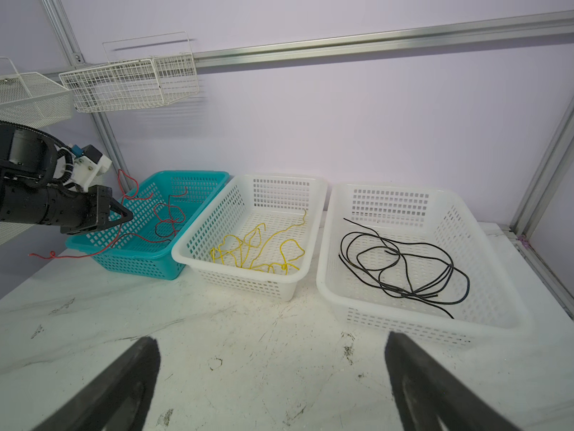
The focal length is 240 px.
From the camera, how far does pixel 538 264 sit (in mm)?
576

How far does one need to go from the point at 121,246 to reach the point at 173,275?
20.8 cm

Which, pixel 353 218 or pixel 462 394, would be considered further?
pixel 353 218

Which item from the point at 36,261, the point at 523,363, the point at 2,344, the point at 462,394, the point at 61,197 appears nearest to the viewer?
the point at 462,394

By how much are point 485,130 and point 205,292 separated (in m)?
0.686

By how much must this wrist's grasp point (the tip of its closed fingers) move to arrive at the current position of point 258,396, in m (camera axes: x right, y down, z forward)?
(-0.034, 0.195, 0.258)

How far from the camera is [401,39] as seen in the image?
0.484 meters

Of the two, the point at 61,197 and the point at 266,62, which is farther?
the point at 266,62

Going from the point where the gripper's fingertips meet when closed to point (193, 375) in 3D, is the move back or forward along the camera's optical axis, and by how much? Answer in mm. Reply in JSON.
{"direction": "forward", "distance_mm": 280}

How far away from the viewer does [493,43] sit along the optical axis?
1.557 ft

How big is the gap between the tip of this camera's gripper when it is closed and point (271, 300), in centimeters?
39.9

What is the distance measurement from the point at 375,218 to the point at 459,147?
0.235 metres

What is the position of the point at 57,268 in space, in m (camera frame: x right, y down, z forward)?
(-0.581, 0.126, 0.574)

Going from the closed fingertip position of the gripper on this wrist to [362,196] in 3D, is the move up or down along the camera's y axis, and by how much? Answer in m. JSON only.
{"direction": "up", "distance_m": 0.094}

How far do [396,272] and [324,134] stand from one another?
0.345m

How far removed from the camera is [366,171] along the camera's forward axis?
653 mm

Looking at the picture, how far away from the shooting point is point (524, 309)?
33.1cm

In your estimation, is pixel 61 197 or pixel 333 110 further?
pixel 333 110

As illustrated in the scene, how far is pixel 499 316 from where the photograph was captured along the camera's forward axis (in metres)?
0.353

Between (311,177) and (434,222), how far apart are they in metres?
0.302

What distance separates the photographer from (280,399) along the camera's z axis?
1.147 feet

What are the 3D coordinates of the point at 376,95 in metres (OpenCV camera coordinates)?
(0.199, -0.253, 0.555)

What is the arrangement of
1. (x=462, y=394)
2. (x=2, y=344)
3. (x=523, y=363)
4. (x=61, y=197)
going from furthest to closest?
1. (x=2, y=344)
2. (x=523, y=363)
3. (x=61, y=197)
4. (x=462, y=394)

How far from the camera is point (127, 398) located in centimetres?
7.5

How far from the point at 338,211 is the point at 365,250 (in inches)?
3.99

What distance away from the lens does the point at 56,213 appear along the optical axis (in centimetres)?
34.1

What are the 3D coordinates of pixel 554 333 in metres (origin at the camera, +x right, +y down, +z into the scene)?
(0.418, 0.172, 0.418)
